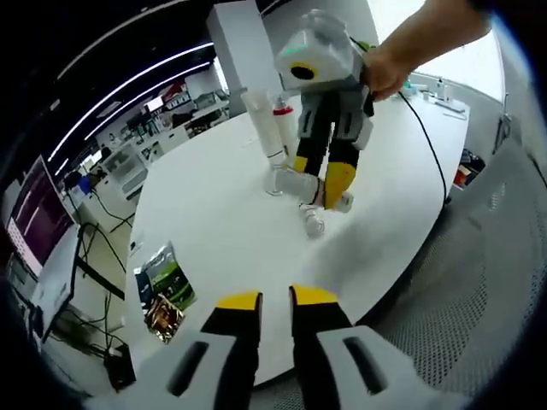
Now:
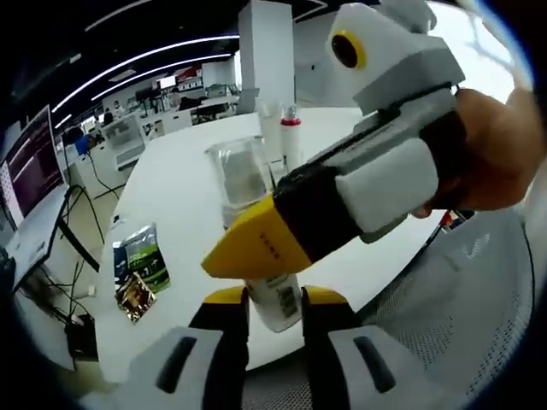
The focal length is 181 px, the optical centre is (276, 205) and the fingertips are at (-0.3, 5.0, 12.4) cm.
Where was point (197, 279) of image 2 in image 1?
[220, 288]
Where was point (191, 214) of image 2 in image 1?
[204, 225]
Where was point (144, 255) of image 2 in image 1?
[166, 275]
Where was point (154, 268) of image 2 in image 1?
[177, 286]
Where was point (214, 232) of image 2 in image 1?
[230, 238]
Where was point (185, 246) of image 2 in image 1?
[203, 257]
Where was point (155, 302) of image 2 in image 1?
[183, 319]
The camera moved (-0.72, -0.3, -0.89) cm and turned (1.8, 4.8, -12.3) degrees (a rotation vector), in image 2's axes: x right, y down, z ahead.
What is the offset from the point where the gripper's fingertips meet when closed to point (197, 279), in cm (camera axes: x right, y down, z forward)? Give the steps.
In image 1: (220, 288)
Lens distortion: too large to triangulate
Depth by eye ~ 22.1 cm
Right of the camera ~ -11.2 cm
Down from the camera ~ 10.5 cm
From the fingertips = (right, down, depth) - fingertips = (-11.2, 10.5, 22.1) - (-0.3, 5.0, 12.4) = (-10.9, 5.5, 9.7) cm
If I closed now, would that point be between the fingertips? no
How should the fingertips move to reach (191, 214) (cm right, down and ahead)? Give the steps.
In image 1: (204, 225)
Lens distortion: small
Corrected for the turn = (204, 225) rotated by (-1.8, -4.8, 12.3) degrees = (182, 213)
Disparity in x = 182 - 191 = -9 px, too small to triangulate
Depth by eye ~ 32.7 cm
Right of the camera ~ -16.8 cm
Down from the camera ~ 1.9 cm
From the fingertips = (right, down, depth) - fingertips = (-16.8, 1.9, 32.7) - (-0.3, 5.0, 12.4) = (-16.5, -3.1, 20.3) cm
If I closed now, would that point be between the fingertips? no
